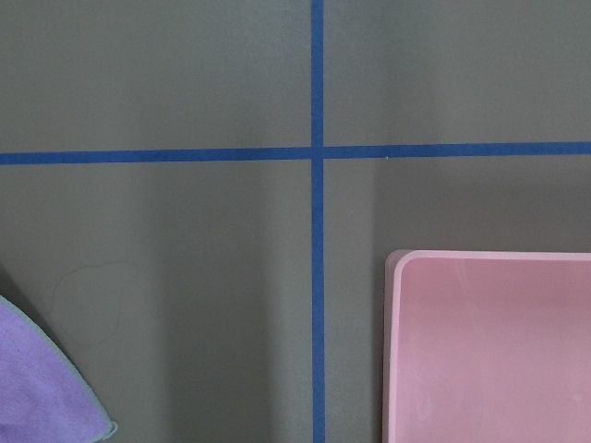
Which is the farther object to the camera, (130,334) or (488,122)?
(130,334)

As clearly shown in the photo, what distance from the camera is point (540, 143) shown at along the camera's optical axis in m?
0.34

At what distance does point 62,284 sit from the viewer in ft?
1.21

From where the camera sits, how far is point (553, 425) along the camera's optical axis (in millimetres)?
341

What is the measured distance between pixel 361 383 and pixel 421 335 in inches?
2.51

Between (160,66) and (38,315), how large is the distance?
239mm

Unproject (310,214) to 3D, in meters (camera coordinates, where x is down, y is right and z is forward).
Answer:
(-0.005, 0.012, 0.353)

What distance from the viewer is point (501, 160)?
34.2cm

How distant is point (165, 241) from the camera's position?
1.189ft

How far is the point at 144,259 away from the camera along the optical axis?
0.36 metres

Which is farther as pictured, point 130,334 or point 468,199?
point 130,334

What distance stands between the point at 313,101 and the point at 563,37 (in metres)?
0.20

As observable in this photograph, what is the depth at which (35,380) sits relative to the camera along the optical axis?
355mm

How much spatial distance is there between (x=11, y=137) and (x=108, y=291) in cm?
15.8

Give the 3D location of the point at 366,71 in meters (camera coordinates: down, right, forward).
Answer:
(-0.121, 0.056, 0.347)

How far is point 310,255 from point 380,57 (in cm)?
17.1

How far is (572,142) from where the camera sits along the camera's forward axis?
337 millimetres

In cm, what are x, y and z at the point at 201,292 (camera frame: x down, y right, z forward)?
(6.1, -8.0, 36.1)

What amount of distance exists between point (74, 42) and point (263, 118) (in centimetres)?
17.5

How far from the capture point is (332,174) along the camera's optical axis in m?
0.35
